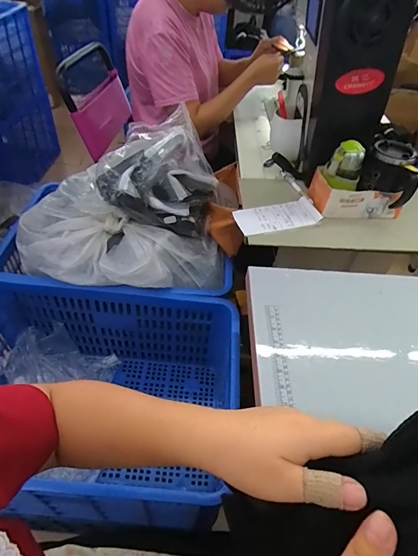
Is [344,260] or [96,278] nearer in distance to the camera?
[96,278]

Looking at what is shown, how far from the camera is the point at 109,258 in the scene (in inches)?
30.99

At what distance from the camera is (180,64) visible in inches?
38.24

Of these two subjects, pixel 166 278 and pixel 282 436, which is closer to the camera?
pixel 282 436

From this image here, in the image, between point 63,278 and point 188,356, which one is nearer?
point 63,278

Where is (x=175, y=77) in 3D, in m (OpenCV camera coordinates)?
(-0.094, -0.565, 0.976)

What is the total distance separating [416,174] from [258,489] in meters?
0.687

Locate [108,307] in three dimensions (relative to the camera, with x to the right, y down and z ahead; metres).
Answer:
(-0.241, 0.071, 0.827)

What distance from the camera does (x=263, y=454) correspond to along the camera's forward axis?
25.1cm

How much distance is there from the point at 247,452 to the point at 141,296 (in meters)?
0.582

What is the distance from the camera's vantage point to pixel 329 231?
2.391ft

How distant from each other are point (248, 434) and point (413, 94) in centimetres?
209.5

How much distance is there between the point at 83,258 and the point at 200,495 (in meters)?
0.528

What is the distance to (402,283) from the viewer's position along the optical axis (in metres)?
0.706

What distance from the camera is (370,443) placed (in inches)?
9.92

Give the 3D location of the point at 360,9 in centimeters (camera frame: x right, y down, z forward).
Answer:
(23.5, -41.5, 53.6)

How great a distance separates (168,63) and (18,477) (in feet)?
3.275

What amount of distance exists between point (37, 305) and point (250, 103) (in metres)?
0.957

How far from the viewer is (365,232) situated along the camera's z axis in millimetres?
753

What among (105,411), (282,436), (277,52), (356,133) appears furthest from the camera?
(277,52)

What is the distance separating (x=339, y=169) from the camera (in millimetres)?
721

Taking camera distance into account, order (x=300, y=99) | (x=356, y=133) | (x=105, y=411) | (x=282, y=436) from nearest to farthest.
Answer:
1. (x=282, y=436)
2. (x=105, y=411)
3. (x=356, y=133)
4. (x=300, y=99)

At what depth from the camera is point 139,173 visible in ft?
2.503
